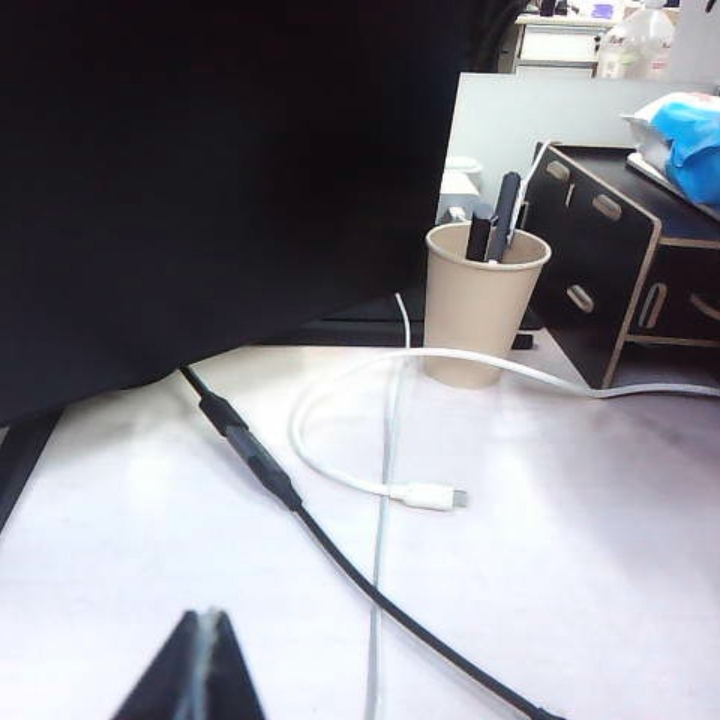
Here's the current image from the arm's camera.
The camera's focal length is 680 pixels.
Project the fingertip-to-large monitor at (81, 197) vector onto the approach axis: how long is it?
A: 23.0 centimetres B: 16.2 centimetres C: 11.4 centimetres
A
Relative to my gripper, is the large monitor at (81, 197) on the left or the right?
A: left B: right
A
